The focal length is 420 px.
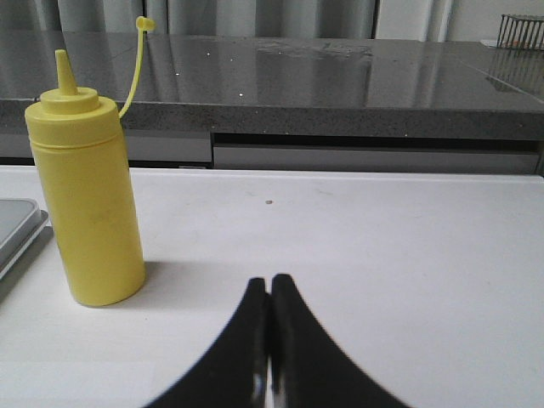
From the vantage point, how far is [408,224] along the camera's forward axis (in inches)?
18.66

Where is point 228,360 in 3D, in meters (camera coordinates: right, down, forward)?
(-0.007, 0.029, 0.074)

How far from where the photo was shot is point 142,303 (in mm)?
358

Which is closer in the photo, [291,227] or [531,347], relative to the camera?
[531,347]

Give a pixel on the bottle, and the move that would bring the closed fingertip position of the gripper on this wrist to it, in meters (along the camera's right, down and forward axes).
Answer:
[87,196], offset (-0.134, -0.030, 0.187)

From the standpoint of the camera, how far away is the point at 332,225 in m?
0.471

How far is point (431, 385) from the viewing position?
292 millimetres

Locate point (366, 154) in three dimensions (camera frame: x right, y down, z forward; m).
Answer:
(0.137, -0.056, 0.591)

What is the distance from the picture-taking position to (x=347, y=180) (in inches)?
22.39

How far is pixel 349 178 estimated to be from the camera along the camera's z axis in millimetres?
574

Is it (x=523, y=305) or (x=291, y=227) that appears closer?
(x=523, y=305)

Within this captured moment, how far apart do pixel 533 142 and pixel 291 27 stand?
0.720m

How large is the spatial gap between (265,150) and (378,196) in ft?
0.554

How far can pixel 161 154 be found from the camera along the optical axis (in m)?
0.596

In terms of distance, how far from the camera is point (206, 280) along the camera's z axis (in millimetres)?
387

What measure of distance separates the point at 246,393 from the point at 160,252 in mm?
376

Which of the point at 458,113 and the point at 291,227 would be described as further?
the point at 458,113

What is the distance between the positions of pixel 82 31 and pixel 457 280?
106.7 cm
